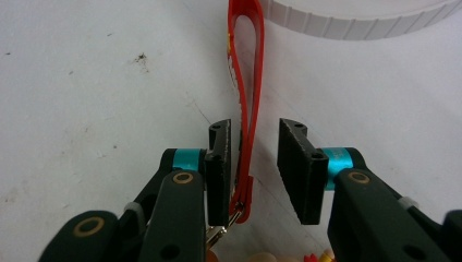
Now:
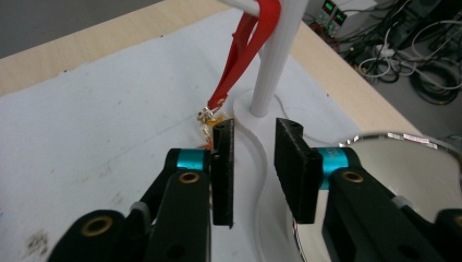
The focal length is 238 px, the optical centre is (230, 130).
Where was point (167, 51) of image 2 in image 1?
out of view
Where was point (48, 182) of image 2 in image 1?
out of view
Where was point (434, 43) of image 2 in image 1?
out of view
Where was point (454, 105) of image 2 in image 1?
out of view
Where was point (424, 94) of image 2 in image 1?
out of view
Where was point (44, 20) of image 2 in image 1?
out of view
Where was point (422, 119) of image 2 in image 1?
out of view
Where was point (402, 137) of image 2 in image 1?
out of view
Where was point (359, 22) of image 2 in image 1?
out of view
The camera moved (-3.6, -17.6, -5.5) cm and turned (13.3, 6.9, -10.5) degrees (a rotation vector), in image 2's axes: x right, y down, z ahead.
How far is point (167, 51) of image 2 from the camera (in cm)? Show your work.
In image 1: out of view, so can't triangulate
Estimated depth ≈ 31.2 cm
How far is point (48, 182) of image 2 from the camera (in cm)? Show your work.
In image 1: out of view, so can't triangulate
Estimated depth ≈ 23.1 cm
